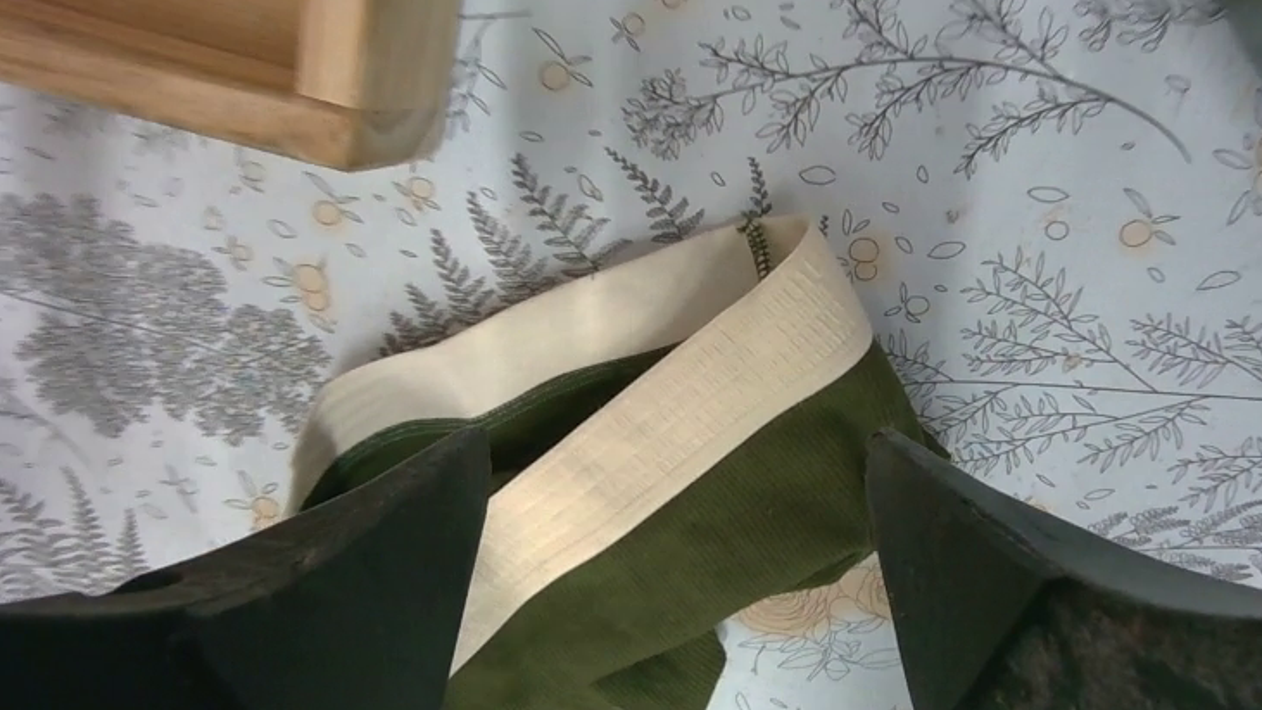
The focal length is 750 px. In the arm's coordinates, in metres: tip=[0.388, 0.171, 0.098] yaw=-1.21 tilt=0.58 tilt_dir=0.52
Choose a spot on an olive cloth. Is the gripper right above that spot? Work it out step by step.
Olive cloth: at (681, 387)
Going straight down, the gripper lands at: (703, 341)
Error right in the image ≈ -0.006 m
Error up in the image ≈ -0.014 m
Image right, in the arm's axes = (cos(yaw), sin(yaw)) = (cos(-1.21), sin(-1.21)) = (0.353, -0.936)
Image up, in the arm's axes = (-sin(yaw), cos(yaw)) = (0.936, 0.353)
Move = error right * image right + error up * image up = -0.006 * (0.353, -0.936) + (-0.014) * (0.936, 0.353) = (-0.015, 0.001) m
Goal = tip + move = (0.388, 0.171) + (-0.015, 0.001) = (0.373, 0.172) m
Length of the move = sqrt((-0.015)^2 + 0.001^2) = 0.015 m
Lined up (within 0.02 m)? 0.015 < 0.02, so yes
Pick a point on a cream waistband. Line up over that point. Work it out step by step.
Cream waistband: at (772, 334)
Going straight down, the gripper lands at: (703, 341)
Error right in the image ≈ 0.020 m
Error up in the image ≈ 0.002 m
Image right, in the arm's axes = (cos(yaw), sin(yaw)) = (cos(-1.21), sin(-1.21)) = (0.353, -0.936)
Image up, in the arm's axes = (-sin(yaw), cos(yaw)) = (0.936, 0.353)
Move = error right * image right + error up * image up = 0.020 * (0.353, -0.936) + 0.002 * (0.936, 0.353) = (0.009, -0.018) m
Goal = tip + move = (0.388, 0.171) + (0.009, -0.018) = (0.397, 0.153) m
Length of the move = sqrt(0.009^2 + (-0.018)^2) = 0.02012 m
Lined up already (within 0.02 m)? 0.02012 >= 0.02, so no
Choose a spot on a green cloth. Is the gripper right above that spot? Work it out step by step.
Green cloth: at (589, 681)
Going straight down, the gripper lands at: (703, 341)
Error right in the image ≈ -0.038 m
Error up in the image ≈ -0.123 m
Image right, in the arm's axes = (cos(yaw), sin(yaw)) = (cos(-1.21), sin(-1.21)) = (0.353, -0.936)
Image up, in the arm's axes = (-sin(yaw), cos(yaw)) = (0.936, 0.353)
Move = error right * image right + error up * image up = -0.038 * (0.353, -0.936) + (-0.123) * (0.936, 0.353) = (-0.129, -0.008) m
Goal = tip + move = (0.388, 0.171) + (-0.129, -0.008) = (0.259, 0.163) m
Length of the move = sqrt((-0.129)^2 + (-0.008)^2) = 0.129 m
Lined up (within 0.02 m)? 0.129 >= 0.02, so no
